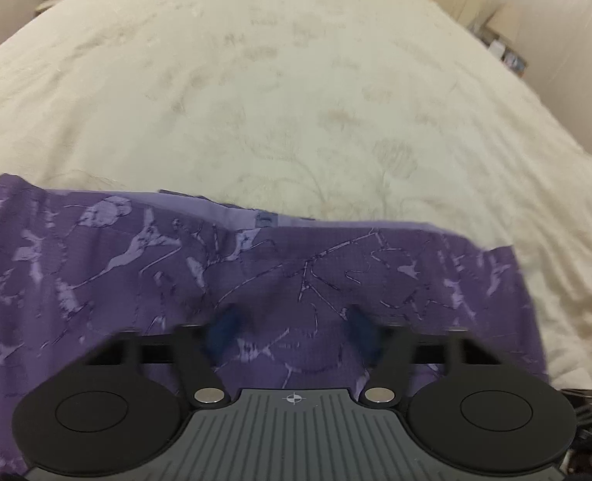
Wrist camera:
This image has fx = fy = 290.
Question: For this image, is pixel (x=109, y=427) less than 20 mm away from the camera?
Answer: No

Question: How much more remote from the camera is the cream bedspread seen at (x=296, y=101) than the purple patterned garment seen at (x=257, y=272)?
Answer: 118 mm, approximately.

Question: Tell me how far into the scene pixel (x=342, y=185) sits, measured from the camera.
Answer: The camera is 228 mm from pixel (x=342, y=185).

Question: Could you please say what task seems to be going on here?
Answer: Handling or folding fabric

Question: Give me the direct distance from the purple patterned garment seen at (x=257, y=272) to the cream bedspread seen at (x=296, y=101).
Answer: That's roughly 203 mm.

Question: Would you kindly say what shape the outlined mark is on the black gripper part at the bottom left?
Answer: The outlined mark looks oval.

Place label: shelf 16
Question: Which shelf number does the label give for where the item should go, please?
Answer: Shelf 16

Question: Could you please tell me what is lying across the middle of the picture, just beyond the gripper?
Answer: It is a piece of purple patterned fabric, possibly a garment.

